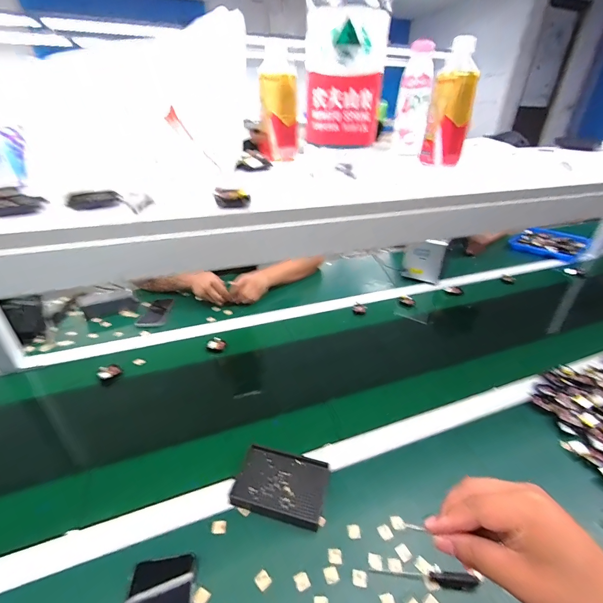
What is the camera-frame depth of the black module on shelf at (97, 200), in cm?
30.7
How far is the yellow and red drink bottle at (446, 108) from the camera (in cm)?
53.3
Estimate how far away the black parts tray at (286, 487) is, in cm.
48.9
